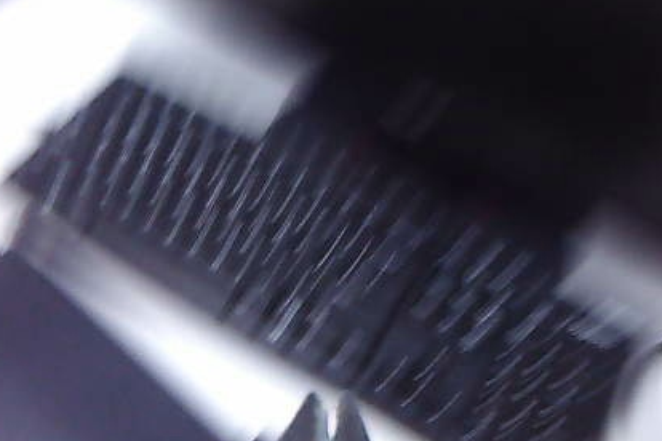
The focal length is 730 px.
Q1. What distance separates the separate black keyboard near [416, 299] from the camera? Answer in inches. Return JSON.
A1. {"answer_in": 19.7}

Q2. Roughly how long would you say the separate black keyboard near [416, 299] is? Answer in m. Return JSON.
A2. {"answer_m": 0.428}

